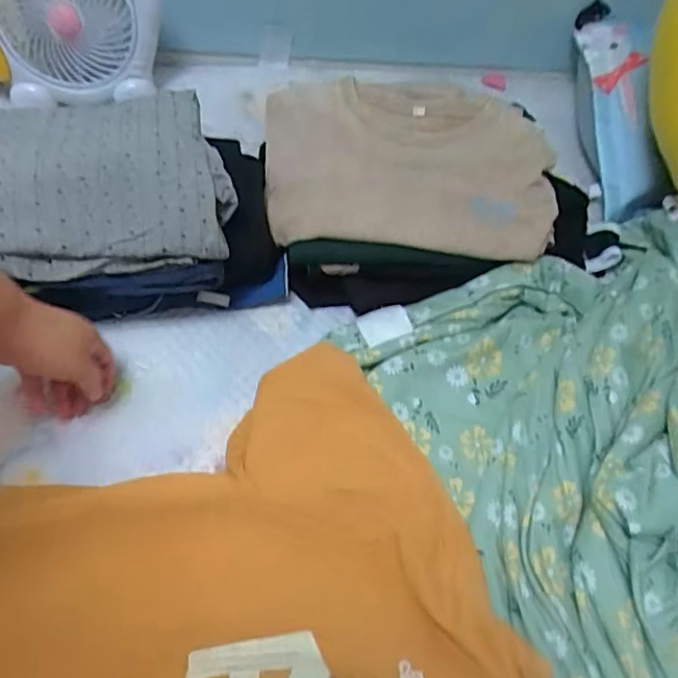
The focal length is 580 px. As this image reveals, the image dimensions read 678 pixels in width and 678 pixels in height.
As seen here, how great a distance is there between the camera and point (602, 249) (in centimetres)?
85.0

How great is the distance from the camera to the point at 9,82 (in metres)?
0.884

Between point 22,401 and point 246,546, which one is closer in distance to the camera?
point 246,546

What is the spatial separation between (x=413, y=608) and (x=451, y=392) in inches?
9.75

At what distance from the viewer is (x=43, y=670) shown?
47.4 cm

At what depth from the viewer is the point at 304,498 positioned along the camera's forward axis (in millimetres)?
545

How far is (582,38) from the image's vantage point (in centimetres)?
100.6

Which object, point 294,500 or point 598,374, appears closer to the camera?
point 294,500

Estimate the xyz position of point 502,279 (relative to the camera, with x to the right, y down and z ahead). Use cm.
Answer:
(20.4, -7.4, 73.1)

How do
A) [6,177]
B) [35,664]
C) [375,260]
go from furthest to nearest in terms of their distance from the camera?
[375,260], [6,177], [35,664]

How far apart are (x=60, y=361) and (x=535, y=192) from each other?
0.599m

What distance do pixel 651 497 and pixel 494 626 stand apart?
0.187 metres

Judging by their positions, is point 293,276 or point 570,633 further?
point 293,276

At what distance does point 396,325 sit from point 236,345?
192 millimetres

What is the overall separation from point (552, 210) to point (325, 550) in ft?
1.703

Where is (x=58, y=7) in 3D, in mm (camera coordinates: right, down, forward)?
(-400, -473, 833)

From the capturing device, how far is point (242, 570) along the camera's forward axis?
511 mm

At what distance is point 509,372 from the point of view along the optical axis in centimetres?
69.6

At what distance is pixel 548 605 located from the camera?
0.507 metres

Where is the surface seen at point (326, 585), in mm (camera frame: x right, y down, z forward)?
(-11, 216, 510)

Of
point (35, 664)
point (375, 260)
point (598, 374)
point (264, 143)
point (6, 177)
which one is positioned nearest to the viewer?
point (35, 664)

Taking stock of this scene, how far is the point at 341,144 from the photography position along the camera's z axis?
76.5 centimetres

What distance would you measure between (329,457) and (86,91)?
2.279ft
